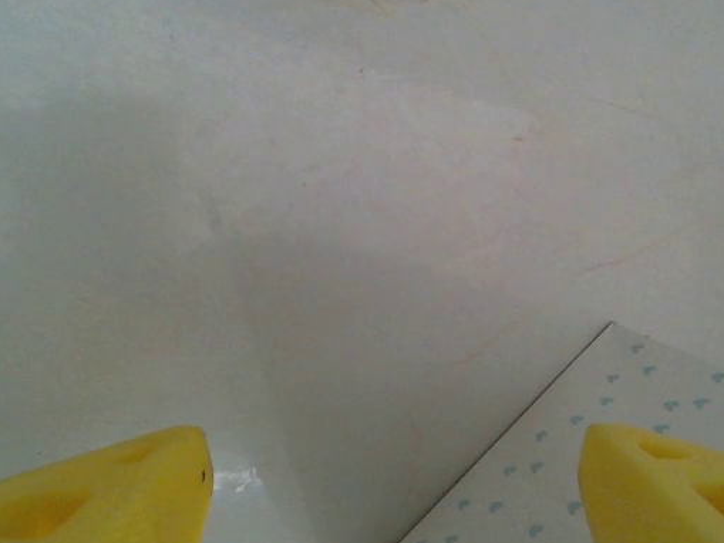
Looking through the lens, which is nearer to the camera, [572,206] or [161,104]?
[161,104]

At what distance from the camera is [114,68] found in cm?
10.2

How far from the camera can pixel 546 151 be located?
0.146 metres

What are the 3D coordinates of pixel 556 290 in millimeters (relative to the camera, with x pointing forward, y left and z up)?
(157, -55, -5)

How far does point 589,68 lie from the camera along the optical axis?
0.147m

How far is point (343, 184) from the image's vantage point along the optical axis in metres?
0.124

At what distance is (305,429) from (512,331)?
0.203 feet

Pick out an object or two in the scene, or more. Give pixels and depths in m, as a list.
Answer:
- table (359,118): 0.123 m

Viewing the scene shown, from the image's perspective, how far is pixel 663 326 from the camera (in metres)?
0.180

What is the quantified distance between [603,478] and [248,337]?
0.242 ft

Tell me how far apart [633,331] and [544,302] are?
4.1cm

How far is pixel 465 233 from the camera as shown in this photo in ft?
0.461

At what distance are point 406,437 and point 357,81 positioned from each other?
3.46 inches

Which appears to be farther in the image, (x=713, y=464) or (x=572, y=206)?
(x=572, y=206)

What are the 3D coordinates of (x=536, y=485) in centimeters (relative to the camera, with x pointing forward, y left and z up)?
(13.8, -4.3, -5.3)

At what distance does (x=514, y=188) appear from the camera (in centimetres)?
14.4

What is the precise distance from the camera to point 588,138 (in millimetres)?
151

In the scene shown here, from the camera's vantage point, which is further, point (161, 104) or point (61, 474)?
point (161, 104)
